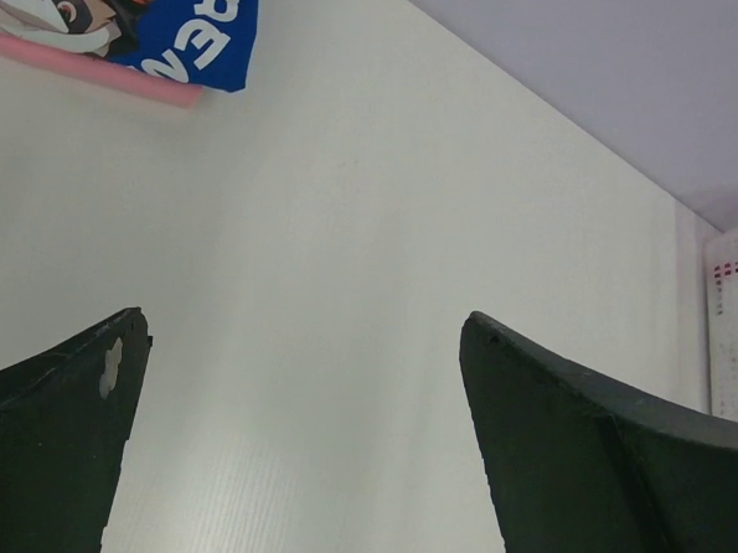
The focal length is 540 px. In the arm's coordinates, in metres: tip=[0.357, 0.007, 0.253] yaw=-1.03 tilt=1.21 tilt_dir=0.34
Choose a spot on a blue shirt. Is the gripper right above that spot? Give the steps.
Blue shirt: at (75, 0)
Spot straight below the gripper: (127, 377)
Offset right in the picture ≈ -0.066 m
Offset up in the picture ≈ 0.213 m
Picture right, in the arm's axes = (cos(yaw), sin(yaw)) = (cos(-1.03), sin(-1.03)) = (0.515, -0.857)
Picture up, in the arm's axes = (-sin(yaw), cos(yaw)) = (0.857, 0.515)
Move = offset right × picture right + offset up × picture up = -0.066 × (0.515, -0.857) + 0.213 × (0.857, 0.515) = (0.149, 0.166) m
Target = tip + move = (0.357, 0.007) + (0.149, 0.166) = (0.506, 0.173) m
Length of the move = √(0.149² + 0.166²) = 0.223 m
Lined up (within 0.02 m)? 0.223 ≥ 0.02, so no
